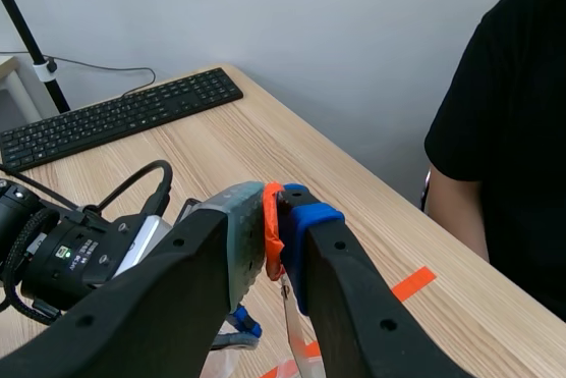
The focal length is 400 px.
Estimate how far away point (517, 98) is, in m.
0.500
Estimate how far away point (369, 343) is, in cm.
6.2
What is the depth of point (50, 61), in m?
0.751
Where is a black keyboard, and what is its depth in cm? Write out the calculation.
Location: (119, 115)
Opposite edges: (1, 155), (233, 83)
Size in pixels = sqrt((233 - 1)**2 + (155 - 83)**2) = 243 px
Physical size ~ 41.3 cm
Distance from the camera = focal length * physical size / size in pixels = 400 * 41.3 / 243 = 68.0 cm
